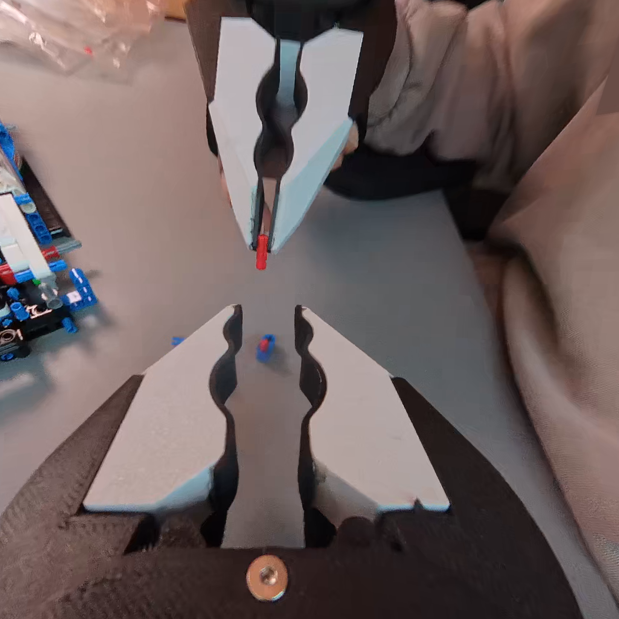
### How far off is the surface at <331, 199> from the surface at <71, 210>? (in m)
Around 0.206 m.

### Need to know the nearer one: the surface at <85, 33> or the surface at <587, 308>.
The surface at <587, 308>.

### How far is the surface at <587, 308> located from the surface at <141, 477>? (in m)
Around 0.232 m.

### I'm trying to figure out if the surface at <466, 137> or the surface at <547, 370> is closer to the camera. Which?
The surface at <547, 370>.

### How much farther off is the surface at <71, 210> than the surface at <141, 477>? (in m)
Around 0.180 m.

